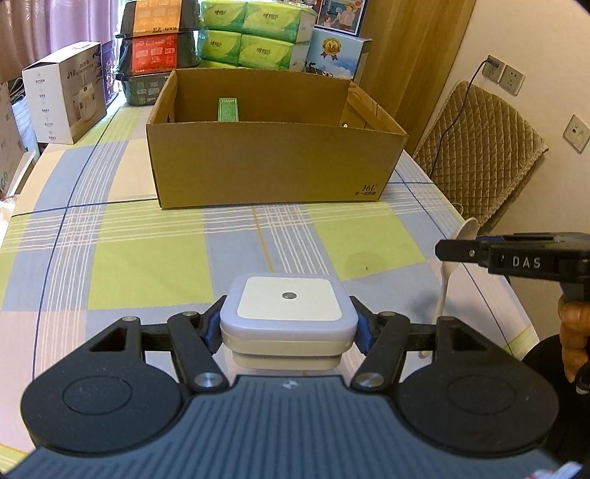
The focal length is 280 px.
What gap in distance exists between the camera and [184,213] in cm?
35.0

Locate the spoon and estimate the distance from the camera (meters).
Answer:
(465, 231), 0.205 meters

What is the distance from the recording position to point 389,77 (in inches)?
31.13

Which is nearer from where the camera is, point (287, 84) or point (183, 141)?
point (183, 141)

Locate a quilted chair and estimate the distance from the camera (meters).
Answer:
(483, 147), 0.724 meters

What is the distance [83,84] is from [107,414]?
59.5cm

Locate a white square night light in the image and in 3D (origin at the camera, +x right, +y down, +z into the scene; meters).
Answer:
(288, 308), at (0.000, 0.032, 0.115)

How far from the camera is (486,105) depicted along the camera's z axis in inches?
26.79

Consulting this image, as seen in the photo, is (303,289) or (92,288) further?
(92,288)

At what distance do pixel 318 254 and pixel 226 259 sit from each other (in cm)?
11.4

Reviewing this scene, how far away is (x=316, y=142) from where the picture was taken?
1.046 ft

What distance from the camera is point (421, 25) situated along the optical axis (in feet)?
2.10

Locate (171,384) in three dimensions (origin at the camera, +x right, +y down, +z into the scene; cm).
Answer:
(-2.8, 3.6, 5.5)

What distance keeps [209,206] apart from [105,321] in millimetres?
205

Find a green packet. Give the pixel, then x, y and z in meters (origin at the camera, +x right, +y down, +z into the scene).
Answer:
[228,109], at (-0.097, -0.197, 0.394)

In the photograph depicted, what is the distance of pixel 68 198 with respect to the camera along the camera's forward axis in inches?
12.75

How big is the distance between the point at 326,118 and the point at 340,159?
22.2cm

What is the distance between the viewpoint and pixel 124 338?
79 millimetres

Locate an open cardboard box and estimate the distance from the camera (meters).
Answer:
(273, 172), 0.344 meters

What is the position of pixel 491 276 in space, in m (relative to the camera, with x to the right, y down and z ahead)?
(0.340, 0.071, 0.370)

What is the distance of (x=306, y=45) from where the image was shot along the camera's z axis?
1.734ft

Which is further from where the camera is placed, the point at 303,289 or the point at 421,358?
the point at 421,358
